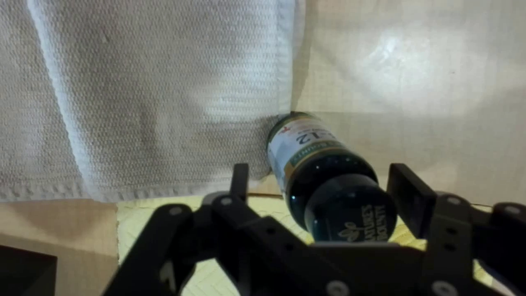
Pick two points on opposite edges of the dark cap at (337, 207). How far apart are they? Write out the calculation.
Real size: about 4.1 cm
Opposite edges: (306, 207), (396, 208)
Size in pixels = sqrt((396 - 306)^2 + (208 - 207)^2) = 90 px
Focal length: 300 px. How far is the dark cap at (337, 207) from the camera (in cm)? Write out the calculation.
Distance from the camera = focal length * real size / size in pixels = 300 * 4.1 / 90 = 13.7 cm
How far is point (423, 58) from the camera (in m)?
0.221
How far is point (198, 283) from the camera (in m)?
0.273
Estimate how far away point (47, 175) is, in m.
0.239
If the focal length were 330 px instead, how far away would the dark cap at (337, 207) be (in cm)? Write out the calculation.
Distance from the camera = focal length * real size / size in pixels = 330 * 4.1 / 90 = 15.0 cm
